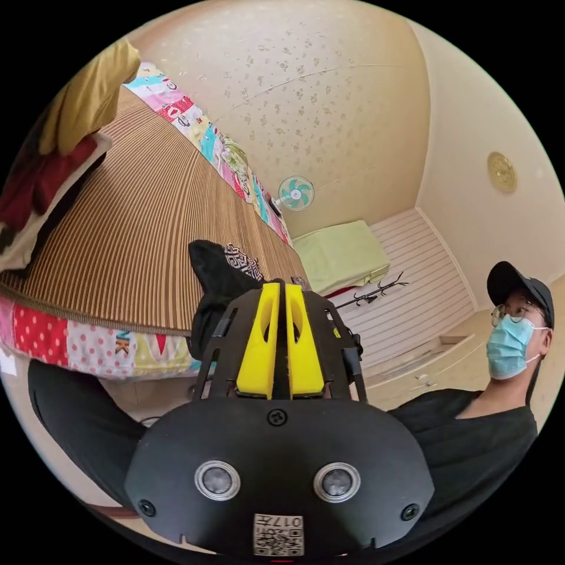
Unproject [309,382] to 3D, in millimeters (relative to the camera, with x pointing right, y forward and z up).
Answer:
(11, 62, -39)

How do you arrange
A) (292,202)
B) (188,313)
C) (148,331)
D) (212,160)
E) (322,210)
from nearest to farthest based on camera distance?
(148,331) < (188,313) < (212,160) < (292,202) < (322,210)

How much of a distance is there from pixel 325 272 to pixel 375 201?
136.0 centimetres

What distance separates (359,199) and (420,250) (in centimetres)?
138.0

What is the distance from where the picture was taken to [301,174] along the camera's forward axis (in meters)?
1.537

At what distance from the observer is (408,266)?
221.6 centimetres

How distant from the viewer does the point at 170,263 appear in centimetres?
31.5

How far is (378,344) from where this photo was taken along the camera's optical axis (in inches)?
84.32

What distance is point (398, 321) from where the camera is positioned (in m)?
2.081

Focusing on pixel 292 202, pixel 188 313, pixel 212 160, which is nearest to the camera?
pixel 188 313

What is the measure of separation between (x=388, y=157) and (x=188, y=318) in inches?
97.21

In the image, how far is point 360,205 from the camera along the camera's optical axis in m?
2.138

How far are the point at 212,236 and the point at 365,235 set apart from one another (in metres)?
2.398

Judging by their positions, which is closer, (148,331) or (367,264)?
(148,331)

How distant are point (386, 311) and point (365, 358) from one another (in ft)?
2.494

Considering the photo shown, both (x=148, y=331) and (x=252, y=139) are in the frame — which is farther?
(x=252, y=139)

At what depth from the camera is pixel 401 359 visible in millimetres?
1913

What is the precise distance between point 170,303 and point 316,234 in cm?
242.6

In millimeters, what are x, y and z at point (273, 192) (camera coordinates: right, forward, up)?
(-103, 1670, 1048)

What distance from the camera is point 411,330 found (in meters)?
1.960

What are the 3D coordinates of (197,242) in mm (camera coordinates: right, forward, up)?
(-226, 395, 117)

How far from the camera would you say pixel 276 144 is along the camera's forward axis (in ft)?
3.872

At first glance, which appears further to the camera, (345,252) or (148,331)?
(345,252)
